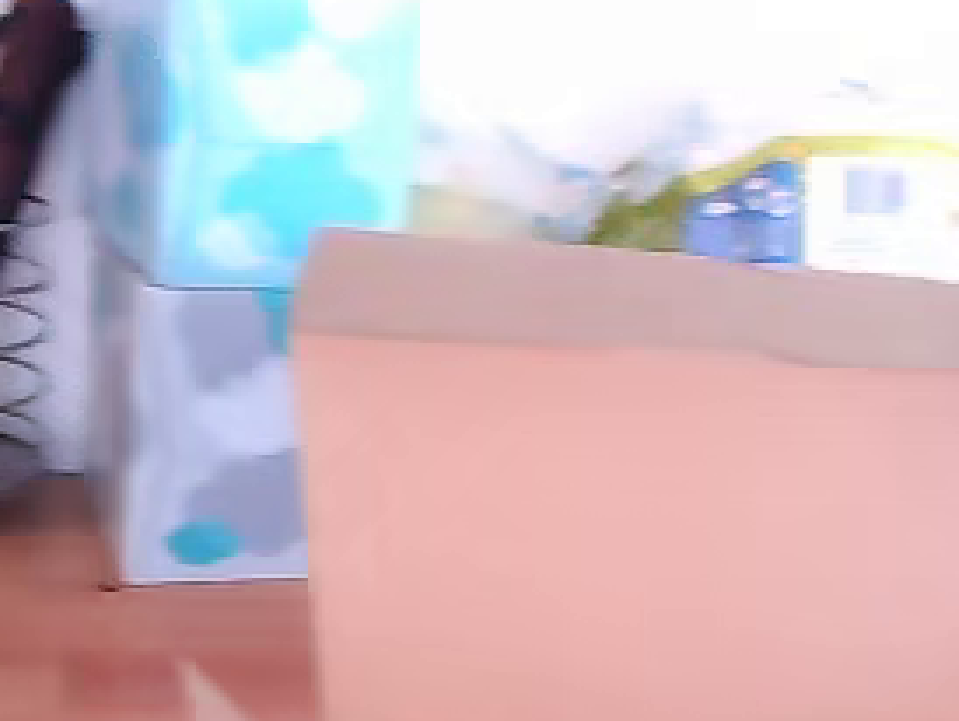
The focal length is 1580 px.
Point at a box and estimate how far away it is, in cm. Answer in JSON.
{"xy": [257, 71], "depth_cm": 56.7}
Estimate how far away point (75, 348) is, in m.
0.699
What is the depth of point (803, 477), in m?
0.432
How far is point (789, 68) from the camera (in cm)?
73.5
